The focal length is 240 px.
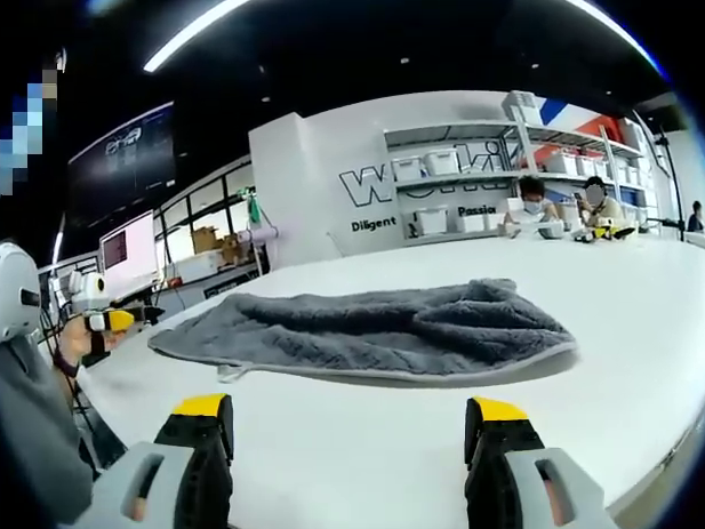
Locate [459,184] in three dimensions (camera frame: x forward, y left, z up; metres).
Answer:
(2.544, -1.257, 0.965)

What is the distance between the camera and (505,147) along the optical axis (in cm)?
228.2

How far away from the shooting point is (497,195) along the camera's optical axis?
2460mm

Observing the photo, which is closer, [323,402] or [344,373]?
[323,402]

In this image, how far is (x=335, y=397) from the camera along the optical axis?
17.1cm

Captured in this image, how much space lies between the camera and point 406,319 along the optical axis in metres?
0.25

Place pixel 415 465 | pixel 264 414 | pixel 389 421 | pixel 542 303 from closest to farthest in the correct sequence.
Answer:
pixel 415 465 < pixel 389 421 < pixel 264 414 < pixel 542 303

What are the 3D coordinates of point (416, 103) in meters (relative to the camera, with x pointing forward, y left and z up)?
(2.453, -0.790, 2.032)

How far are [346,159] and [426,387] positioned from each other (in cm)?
295.2

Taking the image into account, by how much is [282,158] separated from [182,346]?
9.349 ft

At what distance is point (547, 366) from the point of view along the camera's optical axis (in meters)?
0.14

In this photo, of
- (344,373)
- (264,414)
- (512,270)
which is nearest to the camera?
(264,414)

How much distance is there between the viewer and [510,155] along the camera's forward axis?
2.30m

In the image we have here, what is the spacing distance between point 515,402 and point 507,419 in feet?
0.24

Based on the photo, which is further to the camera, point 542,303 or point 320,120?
point 320,120

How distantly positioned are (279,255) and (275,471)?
2941 mm

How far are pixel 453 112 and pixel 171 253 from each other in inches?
220.66

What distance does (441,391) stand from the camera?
0.15 m

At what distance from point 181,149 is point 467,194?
3.82m

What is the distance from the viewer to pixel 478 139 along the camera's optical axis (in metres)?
2.38

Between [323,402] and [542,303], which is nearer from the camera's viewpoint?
[323,402]

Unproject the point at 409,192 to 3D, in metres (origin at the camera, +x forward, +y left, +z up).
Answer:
(2.675, -0.660, 0.845)

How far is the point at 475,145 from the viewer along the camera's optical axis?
240.2cm
